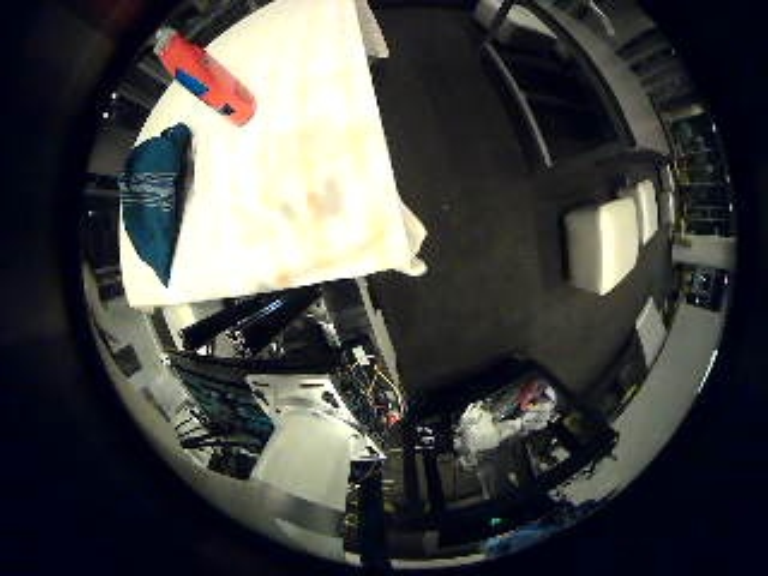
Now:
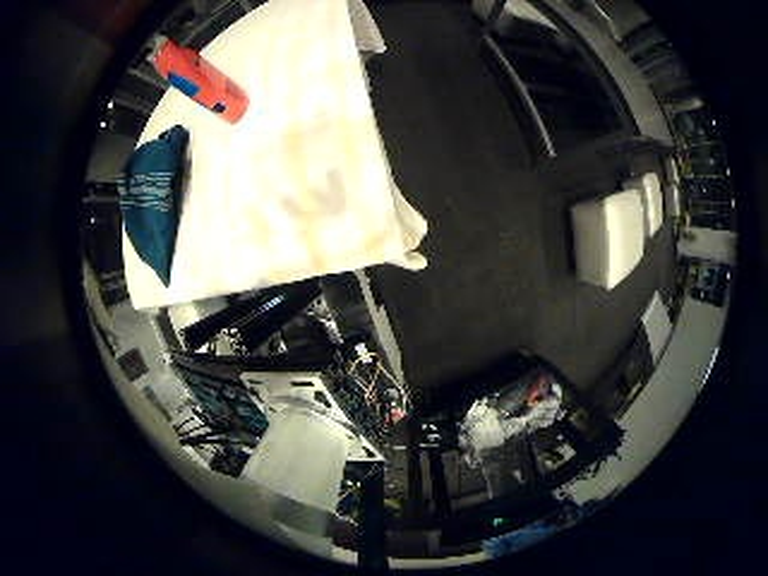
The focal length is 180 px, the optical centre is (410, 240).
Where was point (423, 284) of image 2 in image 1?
[420, 287]
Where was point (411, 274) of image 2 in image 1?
[409, 278]
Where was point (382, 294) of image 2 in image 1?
[380, 297]
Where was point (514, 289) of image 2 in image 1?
[510, 293]
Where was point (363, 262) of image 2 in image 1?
[367, 270]
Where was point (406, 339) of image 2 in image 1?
[402, 342]
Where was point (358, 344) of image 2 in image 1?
[356, 347]
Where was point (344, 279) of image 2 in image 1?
[343, 282]
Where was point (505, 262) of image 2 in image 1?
[501, 267]
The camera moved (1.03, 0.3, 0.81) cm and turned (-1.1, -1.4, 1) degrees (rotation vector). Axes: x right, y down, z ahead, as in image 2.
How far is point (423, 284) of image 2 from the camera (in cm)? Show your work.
Match in image 1: (420, 287)
Lens distortion: small
Without the rotation = (420, 287) rotated by (1.1, 1.4, -1) degrees = (425, 283)
Shift in x = 425 - 423 = 2 px, too small to triangulate
Depth by eye ≈ 82.4 cm
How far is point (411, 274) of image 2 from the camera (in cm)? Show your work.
Match in image 1: (409, 278)
Lens distortion: small
Without the rotation = (409, 278) rotated by (1.1, 1.4, -1) degrees = (414, 274)
Shift in x = 414 - 411 = 3 px, too small to triangulate
Depth by eye ≈ 81.9 cm
